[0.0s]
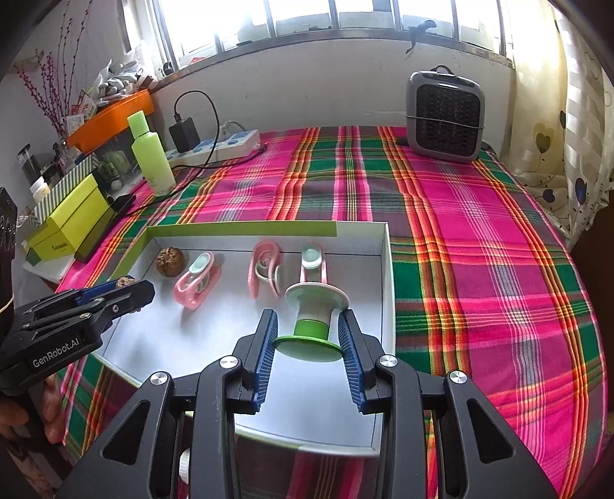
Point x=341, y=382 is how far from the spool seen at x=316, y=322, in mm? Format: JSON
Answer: {"answer_mm": 51}
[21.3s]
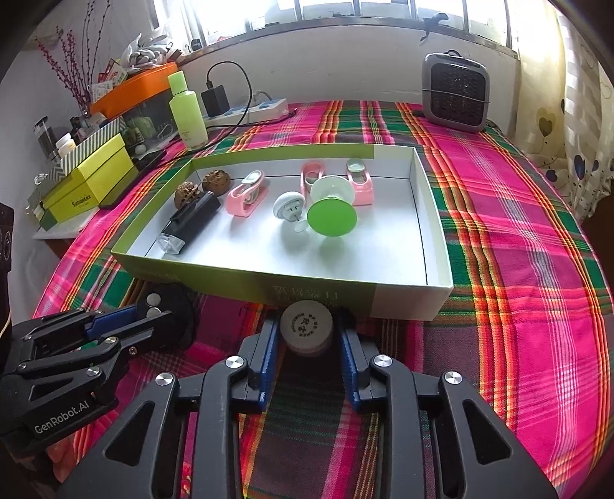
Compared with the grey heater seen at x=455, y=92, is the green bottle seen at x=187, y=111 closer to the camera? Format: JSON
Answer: {"answer": false}
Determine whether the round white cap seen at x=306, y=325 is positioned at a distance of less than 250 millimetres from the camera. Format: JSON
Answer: {"answer": true}
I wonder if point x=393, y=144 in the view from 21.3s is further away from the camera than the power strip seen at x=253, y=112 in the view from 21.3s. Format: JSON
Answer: {"answer": false}
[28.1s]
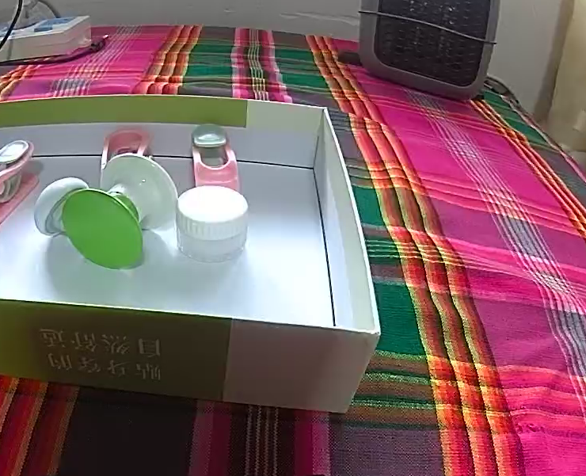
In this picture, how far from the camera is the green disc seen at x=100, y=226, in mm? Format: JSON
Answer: {"answer_mm": 164}
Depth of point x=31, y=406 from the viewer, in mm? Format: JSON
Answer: {"answer_mm": 123}
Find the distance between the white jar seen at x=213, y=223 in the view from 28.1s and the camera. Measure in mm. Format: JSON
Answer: {"answer_mm": 173}
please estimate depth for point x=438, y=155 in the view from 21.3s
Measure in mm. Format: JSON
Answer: {"answer_mm": 232}
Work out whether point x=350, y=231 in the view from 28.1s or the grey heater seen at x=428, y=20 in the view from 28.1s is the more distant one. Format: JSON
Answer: {"answer": "grey heater seen at x=428, y=20 in the view from 28.1s"}
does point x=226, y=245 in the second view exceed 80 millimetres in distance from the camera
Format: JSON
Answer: {"answer": true}
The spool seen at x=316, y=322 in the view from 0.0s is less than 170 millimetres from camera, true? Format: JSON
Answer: {"answer": true}
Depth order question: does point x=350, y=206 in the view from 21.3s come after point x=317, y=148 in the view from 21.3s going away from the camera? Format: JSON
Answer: {"answer": false}
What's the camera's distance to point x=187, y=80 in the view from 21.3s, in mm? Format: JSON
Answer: {"answer_mm": 491}
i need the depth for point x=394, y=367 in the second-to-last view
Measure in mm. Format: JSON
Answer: {"answer_mm": 73}
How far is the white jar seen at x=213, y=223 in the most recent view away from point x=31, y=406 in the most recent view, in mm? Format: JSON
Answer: {"answer_mm": 88}
